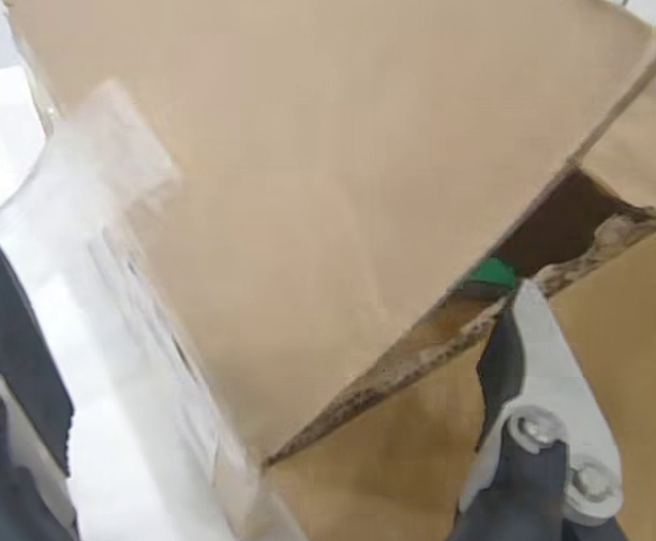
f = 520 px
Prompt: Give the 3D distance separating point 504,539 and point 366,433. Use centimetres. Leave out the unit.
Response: 7.0

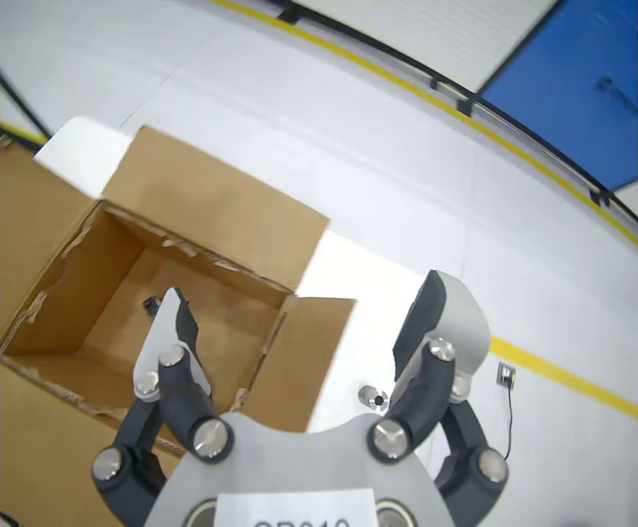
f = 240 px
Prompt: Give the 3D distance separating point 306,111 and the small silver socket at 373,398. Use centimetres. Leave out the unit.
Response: 156.1

